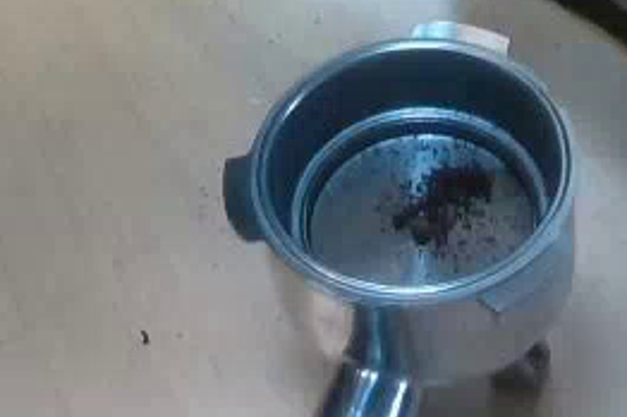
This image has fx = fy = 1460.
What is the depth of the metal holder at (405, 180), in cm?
25.8
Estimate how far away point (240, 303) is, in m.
0.323
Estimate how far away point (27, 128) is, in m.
0.373
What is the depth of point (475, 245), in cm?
26.7
